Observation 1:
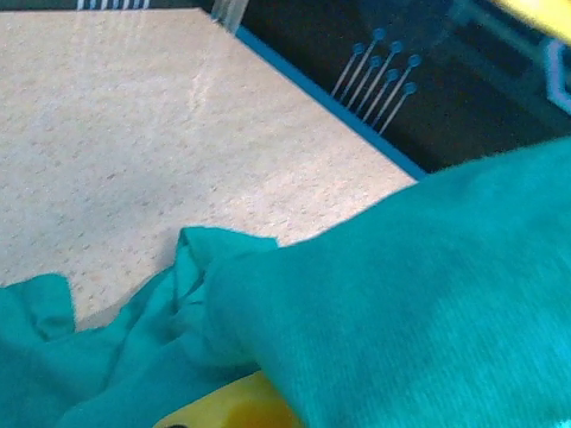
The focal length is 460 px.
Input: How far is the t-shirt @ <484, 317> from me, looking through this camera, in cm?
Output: 5.7 cm
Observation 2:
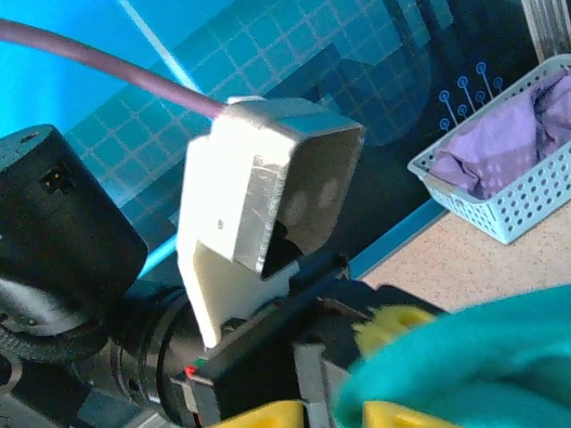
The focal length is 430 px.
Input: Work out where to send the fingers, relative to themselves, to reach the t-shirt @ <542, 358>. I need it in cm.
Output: 5.1 cm to the right; 0.6 cm up; 1.5 cm forward
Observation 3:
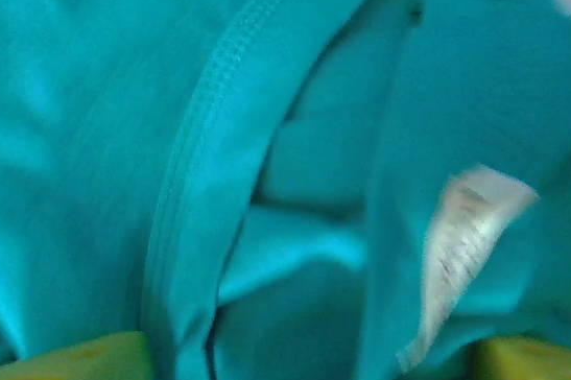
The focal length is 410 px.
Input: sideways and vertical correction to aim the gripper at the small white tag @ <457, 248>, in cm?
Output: 2.7 cm to the right; 3.2 cm up
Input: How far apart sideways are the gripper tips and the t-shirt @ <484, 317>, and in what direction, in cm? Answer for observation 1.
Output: 1.8 cm to the right
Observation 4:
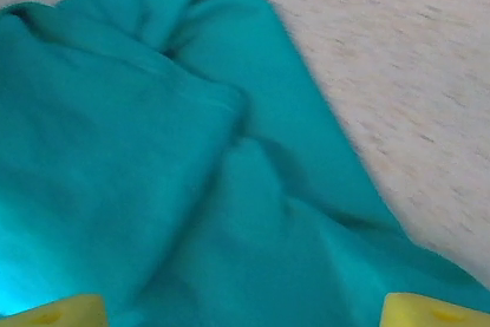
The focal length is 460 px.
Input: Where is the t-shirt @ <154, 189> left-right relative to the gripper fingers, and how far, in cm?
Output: 3.9 cm to the left
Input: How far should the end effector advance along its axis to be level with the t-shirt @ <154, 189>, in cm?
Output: 10.8 cm
